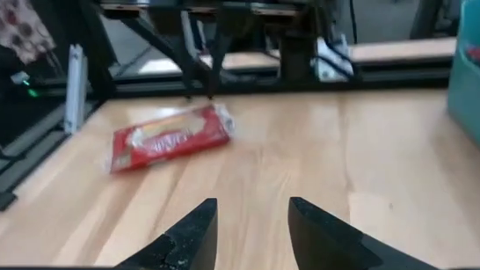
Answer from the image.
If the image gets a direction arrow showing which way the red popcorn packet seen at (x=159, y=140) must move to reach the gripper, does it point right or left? right
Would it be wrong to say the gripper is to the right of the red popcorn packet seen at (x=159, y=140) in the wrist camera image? no
